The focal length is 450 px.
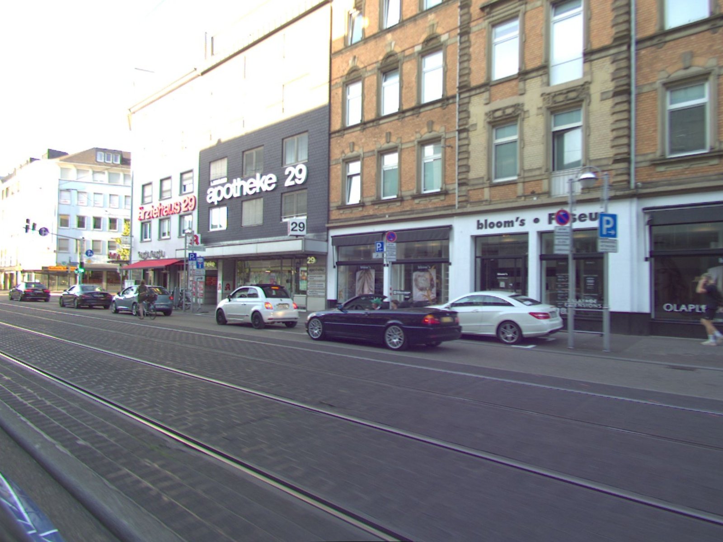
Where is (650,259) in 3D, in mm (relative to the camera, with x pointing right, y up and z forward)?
(8748, 349, 13509)

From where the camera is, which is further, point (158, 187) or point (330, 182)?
point (158, 187)

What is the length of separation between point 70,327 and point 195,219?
18.3 metres

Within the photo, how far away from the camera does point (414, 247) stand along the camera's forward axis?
20.6m

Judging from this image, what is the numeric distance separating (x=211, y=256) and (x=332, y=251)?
879cm

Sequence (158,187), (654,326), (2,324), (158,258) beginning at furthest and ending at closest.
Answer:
(158,258) → (158,187) → (2,324) → (654,326)

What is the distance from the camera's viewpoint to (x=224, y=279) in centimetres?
2961

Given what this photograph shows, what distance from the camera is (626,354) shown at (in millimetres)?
10418

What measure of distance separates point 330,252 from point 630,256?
13404 mm

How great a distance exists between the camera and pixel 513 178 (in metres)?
16.4

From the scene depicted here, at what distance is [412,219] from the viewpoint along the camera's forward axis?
63.4ft

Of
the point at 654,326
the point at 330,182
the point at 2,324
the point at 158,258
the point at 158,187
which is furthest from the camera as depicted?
the point at 158,258

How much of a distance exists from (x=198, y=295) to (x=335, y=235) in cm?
1368

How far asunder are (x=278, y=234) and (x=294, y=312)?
34.5 ft

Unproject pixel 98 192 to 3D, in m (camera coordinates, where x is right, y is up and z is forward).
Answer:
(-34.98, 10.19, 60.58)

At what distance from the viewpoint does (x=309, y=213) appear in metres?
23.8

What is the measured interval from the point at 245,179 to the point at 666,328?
23.0 metres

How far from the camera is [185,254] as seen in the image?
29440mm

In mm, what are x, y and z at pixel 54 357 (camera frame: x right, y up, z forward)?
(-5704, -1557, 8493)

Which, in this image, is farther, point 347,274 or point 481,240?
point 347,274

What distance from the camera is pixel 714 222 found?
13.0 meters

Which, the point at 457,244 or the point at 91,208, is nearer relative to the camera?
the point at 457,244

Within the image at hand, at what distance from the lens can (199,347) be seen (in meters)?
10.2
